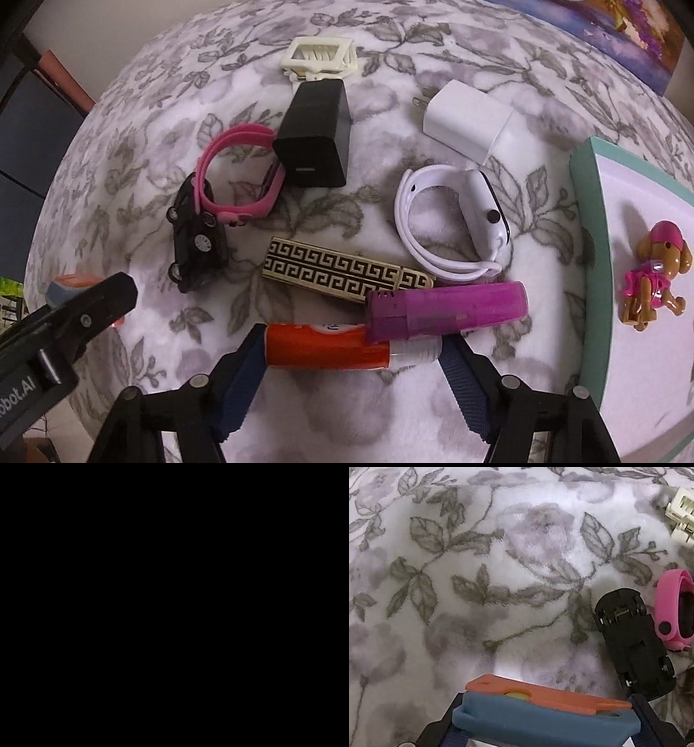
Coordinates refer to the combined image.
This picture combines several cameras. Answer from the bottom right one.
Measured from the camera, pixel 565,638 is 17.0 cm away.
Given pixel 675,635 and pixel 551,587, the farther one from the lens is pixel 551,587.
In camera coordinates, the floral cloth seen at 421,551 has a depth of 20.1 cm.
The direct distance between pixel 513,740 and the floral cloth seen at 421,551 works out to 17.2 cm.
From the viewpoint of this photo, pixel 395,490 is 23.6 cm away.
